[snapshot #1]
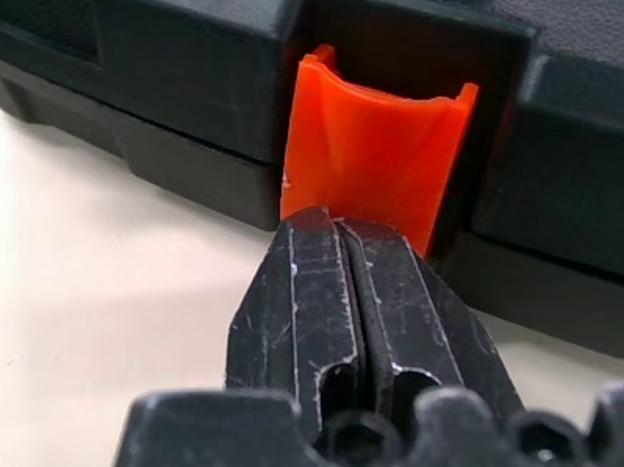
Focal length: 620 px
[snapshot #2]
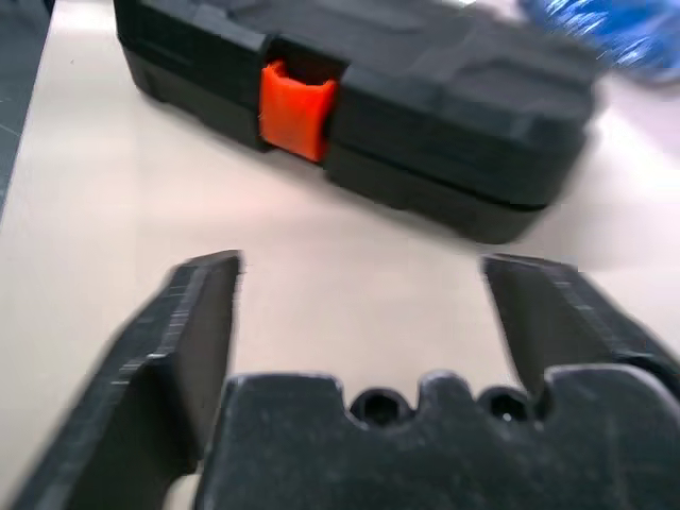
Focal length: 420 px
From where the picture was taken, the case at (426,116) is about 16 centimeters away.
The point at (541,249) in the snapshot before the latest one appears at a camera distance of 10 centimeters.
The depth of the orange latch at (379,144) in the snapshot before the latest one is 9 centimeters.
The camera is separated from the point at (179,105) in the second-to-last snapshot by 11 centimeters.
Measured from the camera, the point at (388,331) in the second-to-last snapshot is 7 centimeters away.
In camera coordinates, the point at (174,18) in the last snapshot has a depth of 18 centimeters.
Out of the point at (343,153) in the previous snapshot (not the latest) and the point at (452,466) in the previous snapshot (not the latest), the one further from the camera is the point at (343,153) in the previous snapshot (not the latest).
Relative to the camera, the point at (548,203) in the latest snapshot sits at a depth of 17 centimeters.
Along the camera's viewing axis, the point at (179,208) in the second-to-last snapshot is 14 centimeters out.
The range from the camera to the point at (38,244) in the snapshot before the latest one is 13 centimeters.
